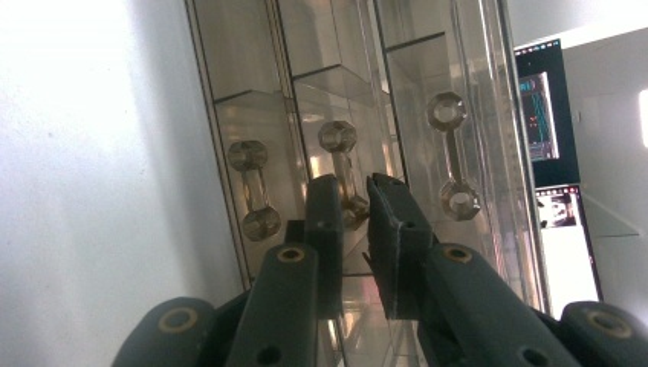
Work out which of the lit screen near (538,115) and the surface at (185,89) is closer to the camera.
Answer:
The surface at (185,89).
Work out which of the surface at (93,161) and the surface at (631,86) is closer to the camera.
Answer:
The surface at (93,161).
Quick one: depth of the surface at (51,292)?
Answer:
74 millimetres.
